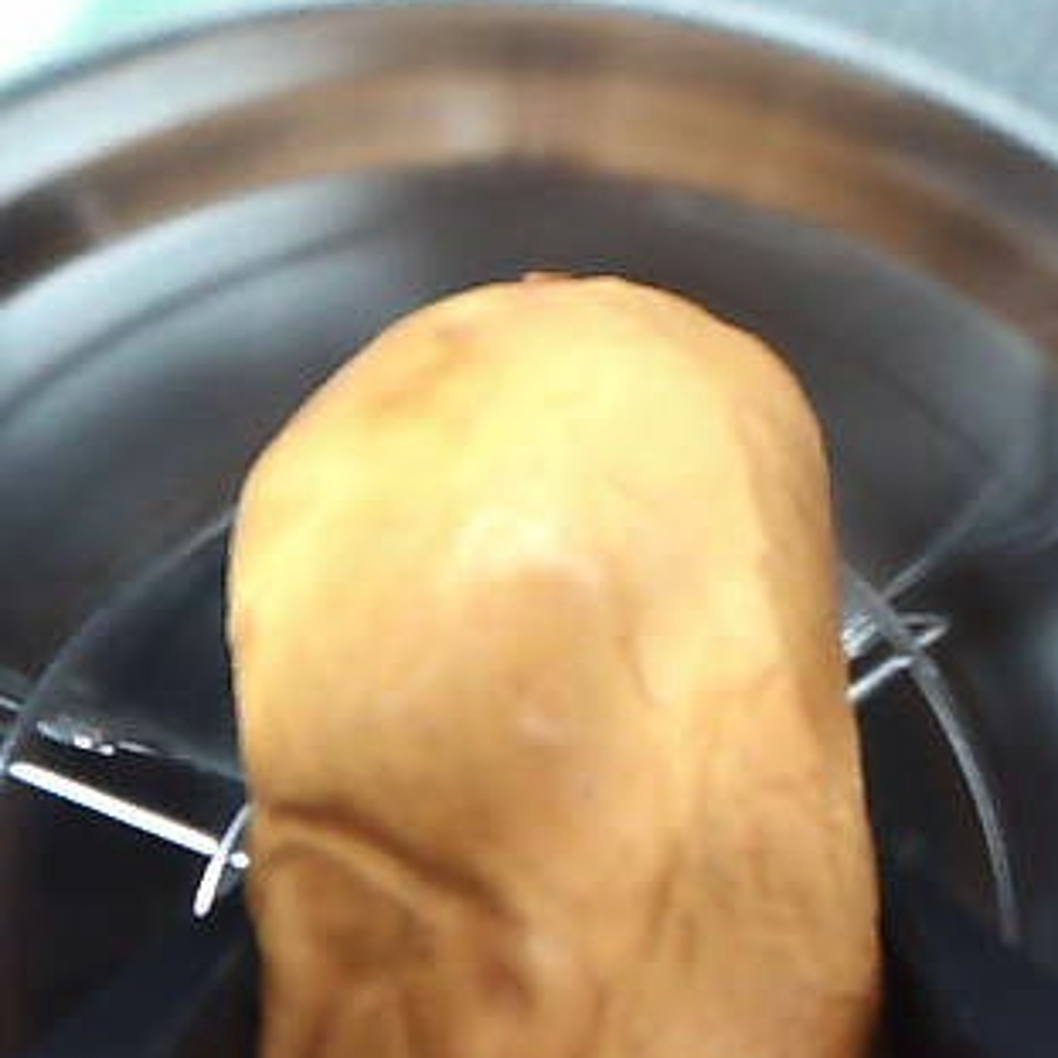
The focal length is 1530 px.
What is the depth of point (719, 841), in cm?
10.5
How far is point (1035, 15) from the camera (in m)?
0.258
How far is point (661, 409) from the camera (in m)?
0.113
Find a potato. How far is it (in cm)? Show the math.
Position in the image: (552, 824)
Edge pixels: (250, 874), (865, 806)
Apparent span = √((865 − 250)² + (874 − 806)²) = 619 px
Physical span ≈ 4.4 cm
Depth = focal length × physical span ÷ apparent span = 1530 × 4.4 ÷ 619 = 10.9 cm
